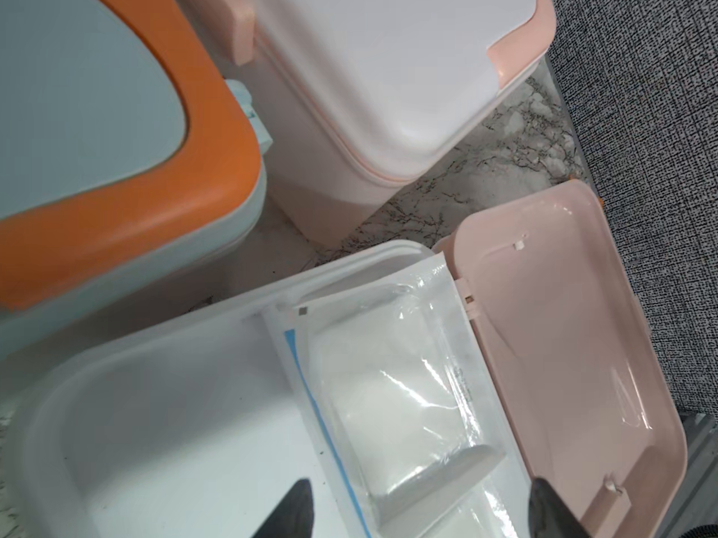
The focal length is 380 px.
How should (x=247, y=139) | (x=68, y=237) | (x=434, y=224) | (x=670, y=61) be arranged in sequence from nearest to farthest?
(x=68, y=237)
(x=247, y=139)
(x=434, y=224)
(x=670, y=61)

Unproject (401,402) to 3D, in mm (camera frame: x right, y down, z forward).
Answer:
(20, 54, 160)

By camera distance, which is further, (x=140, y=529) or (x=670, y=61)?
(x=670, y=61)

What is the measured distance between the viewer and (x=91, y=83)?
11.3 cm

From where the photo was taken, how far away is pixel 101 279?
0.113 m

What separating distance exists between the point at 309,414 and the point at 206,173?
0.090 meters

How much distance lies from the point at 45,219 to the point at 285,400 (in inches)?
3.52

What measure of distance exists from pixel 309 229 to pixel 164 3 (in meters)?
0.152

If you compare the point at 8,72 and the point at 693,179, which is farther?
the point at 693,179

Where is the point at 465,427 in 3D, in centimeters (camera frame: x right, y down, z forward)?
(5.0, 6.9, 16.6)

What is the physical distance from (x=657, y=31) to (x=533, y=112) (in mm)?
165

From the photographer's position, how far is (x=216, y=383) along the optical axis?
0.143 m

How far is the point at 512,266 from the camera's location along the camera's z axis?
8.87 inches

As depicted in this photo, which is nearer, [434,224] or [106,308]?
[106,308]

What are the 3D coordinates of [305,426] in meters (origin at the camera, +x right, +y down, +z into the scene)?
(-0.020, 0.059, 0.153)

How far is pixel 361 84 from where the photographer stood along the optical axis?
148 millimetres

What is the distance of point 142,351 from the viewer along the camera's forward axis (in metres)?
0.135

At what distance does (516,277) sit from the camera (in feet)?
0.740

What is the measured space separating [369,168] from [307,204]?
7.7 centimetres

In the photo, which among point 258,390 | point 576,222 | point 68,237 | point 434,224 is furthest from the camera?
point 434,224

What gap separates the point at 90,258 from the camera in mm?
109

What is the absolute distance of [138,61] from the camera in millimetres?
119

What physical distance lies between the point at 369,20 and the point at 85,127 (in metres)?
0.101
